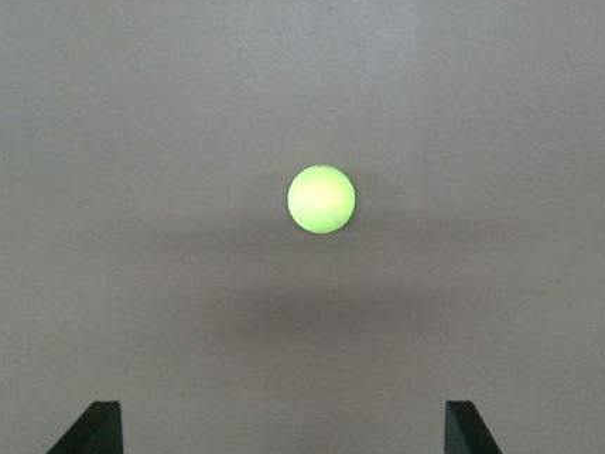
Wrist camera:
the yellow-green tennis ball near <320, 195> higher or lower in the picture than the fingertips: Higher.
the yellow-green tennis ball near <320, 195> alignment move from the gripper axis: 1.0 cm right and 3.8 cm up.
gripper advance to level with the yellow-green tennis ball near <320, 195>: 35.6 cm.
